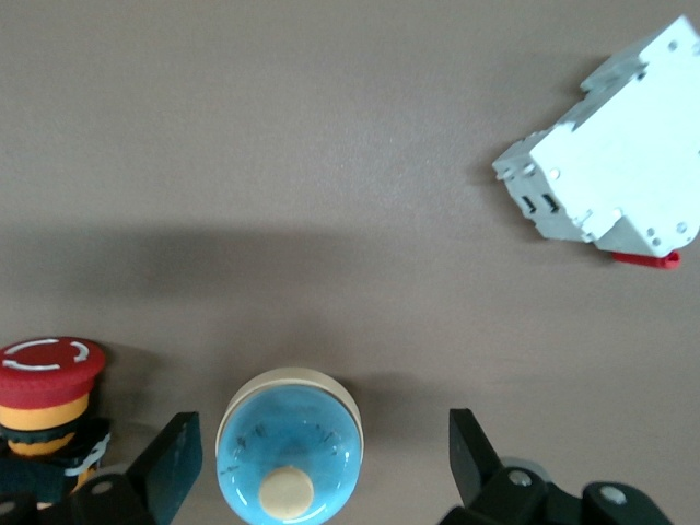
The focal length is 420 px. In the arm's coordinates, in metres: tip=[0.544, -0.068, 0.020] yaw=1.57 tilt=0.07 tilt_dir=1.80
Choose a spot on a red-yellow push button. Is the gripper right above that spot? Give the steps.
Red-yellow push button: pixel (45, 383)
Going straight down, the gripper lands at: (324, 418)
Offset right in the image: about -0.098 m
Offset up in the image: about 0.021 m
Image right, in the arm's axes = (cos(yaw), sin(yaw)) = (cos(1.57), sin(1.57)) = (0.001, 1.000)
Image up, in the arm's axes = (-sin(yaw), cos(yaw)) = (-1.000, 0.001)
Move = offset right * image right + offset up * image up = -0.098 * (0.001, 1.000) + 0.021 * (-1.000, 0.001) = (-0.021, -0.098) m
New position = tip + move = (0.544, -0.068) + (-0.021, -0.098) = (0.523, -0.166) m
Length of the move = sqrt((-0.021)^2 + (-0.098)^2) = 0.100 m
Lined up (within 0.02 m)? 0.100 >= 0.02, so no
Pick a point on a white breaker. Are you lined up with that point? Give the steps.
White breaker: pixel (607, 186)
Going straight down, the gripper lands at: (324, 418)
Offset right in the image: about 0.106 m
Offset up in the image: about 0.087 m
Image right, in the arm's axes = (cos(yaw), sin(yaw)) = (cos(1.57), sin(1.57)) = (0.001, 1.000)
Image up, in the arm's axes = (-sin(yaw), cos(yaw)) = (-1.000, 0.001)
Move = offset right * image right + offset up * image up = 0.106 * (0.001, 1.000) + 0.087 * (-1.000, 0.001) = (-0.087, 0.106) m
New position = tip + move = (0.544, -0.068) + (-0.087, 0.106) = (0.457, 0.038) m
Length of the move = sqrt((-0.087)^2 + 0.106^2) = 0.137 m
Lined up (within 0.02 m)? 0.137 >= 0.02, so no
